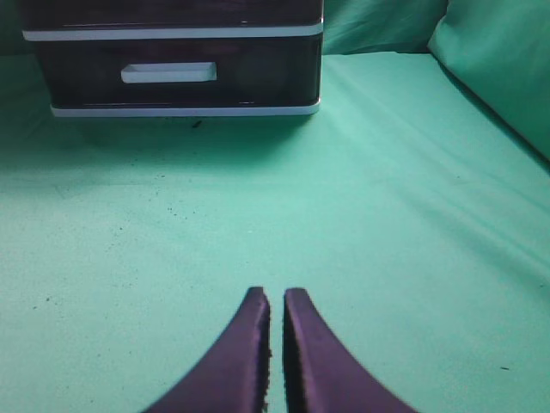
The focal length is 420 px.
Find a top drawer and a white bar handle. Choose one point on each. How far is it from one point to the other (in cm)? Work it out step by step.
Top drawer: pixel (43, 15), depth ≈ 41.1 cm
White bar handle: pixel (155, 72), depth ≈ 42.3 cm
Offset across the image ≈ 11.7 cm
Depth offset = 42.3 - 41.1 = 1.2 cm
Total distance = √(offset across the image² + depth offset²) = √(11.7² + 1.2²) = 11.8 cm
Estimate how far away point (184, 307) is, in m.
0.265
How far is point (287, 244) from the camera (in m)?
0.306
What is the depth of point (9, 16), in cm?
60.2
